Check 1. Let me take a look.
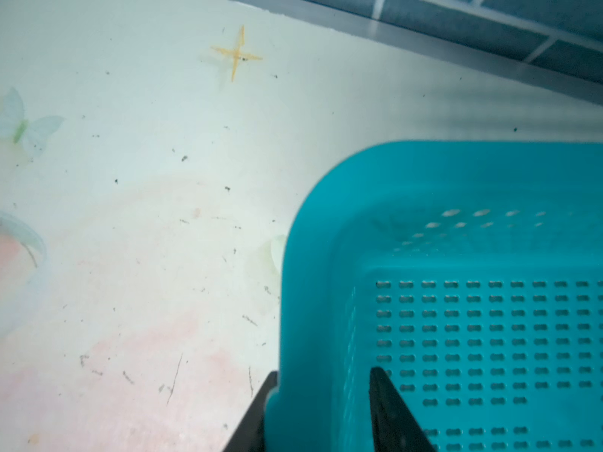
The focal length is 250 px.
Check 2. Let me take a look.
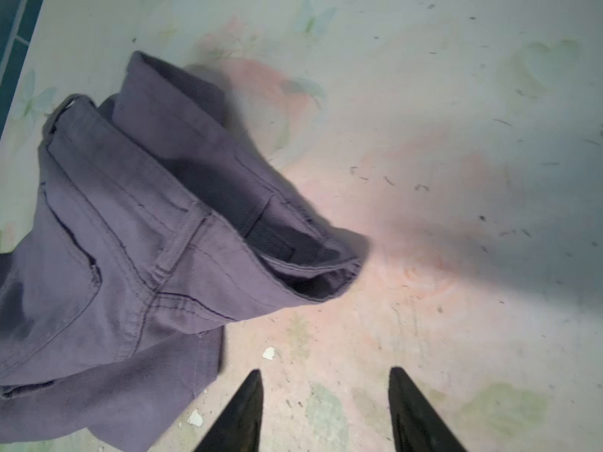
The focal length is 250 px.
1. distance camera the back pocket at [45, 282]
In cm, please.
Around 23.4 cm
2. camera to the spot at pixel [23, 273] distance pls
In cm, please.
Around 25.8 cm
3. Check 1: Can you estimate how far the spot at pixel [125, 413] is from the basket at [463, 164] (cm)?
Around 22.7 cm
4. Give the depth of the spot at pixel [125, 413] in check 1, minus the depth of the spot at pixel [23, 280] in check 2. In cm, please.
-8.6 cm
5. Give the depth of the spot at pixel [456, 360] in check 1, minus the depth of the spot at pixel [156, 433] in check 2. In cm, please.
-8.7 cm
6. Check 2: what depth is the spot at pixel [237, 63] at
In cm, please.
Around 27.4 cm
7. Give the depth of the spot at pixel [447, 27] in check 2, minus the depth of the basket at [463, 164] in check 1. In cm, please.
12.5 cm
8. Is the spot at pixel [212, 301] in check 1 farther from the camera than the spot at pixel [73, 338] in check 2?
No
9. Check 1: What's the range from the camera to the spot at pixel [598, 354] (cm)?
Around 14.0 cm
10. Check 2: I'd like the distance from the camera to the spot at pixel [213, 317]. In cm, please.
Around 20.9 cm
